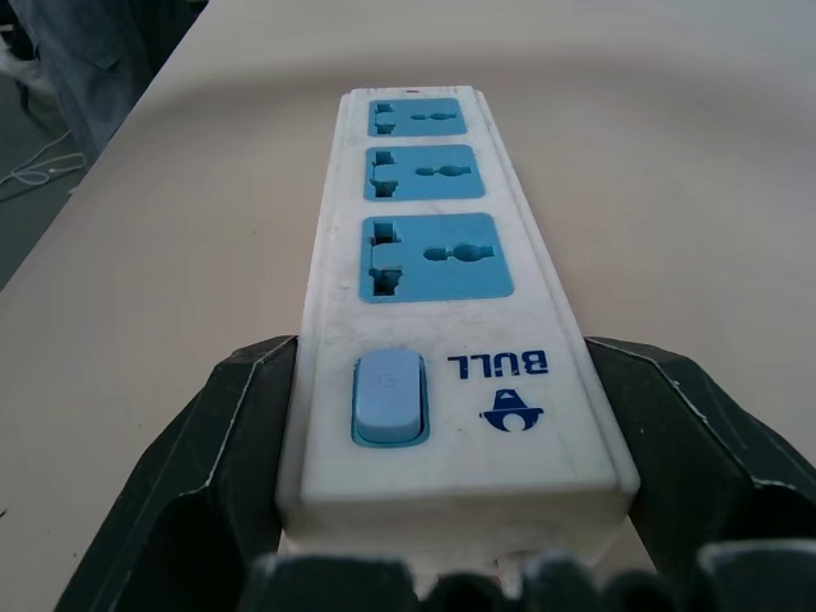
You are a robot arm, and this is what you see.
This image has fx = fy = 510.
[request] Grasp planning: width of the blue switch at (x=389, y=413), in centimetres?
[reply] 1.1 cm
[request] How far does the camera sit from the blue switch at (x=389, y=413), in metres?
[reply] 0.077 m
